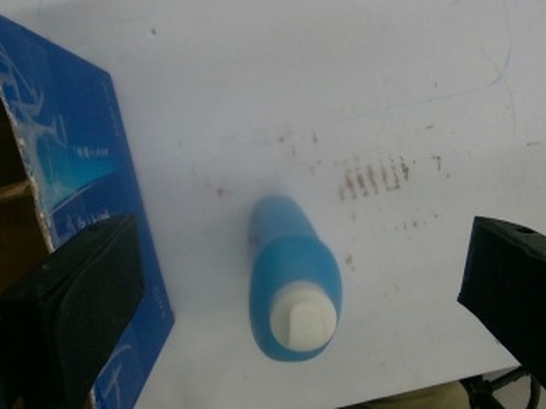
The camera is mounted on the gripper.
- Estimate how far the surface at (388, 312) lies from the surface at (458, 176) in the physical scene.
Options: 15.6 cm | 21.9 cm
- 15.6 cm
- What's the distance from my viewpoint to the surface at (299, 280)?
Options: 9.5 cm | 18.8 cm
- 18.8 cm
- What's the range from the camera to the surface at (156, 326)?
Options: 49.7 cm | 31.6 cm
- 31.6 cm
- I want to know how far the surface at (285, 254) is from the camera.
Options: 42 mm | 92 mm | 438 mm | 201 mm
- 201 mm
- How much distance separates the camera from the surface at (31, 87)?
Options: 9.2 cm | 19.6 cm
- 19.6 cm
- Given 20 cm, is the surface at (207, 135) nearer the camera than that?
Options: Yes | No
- No
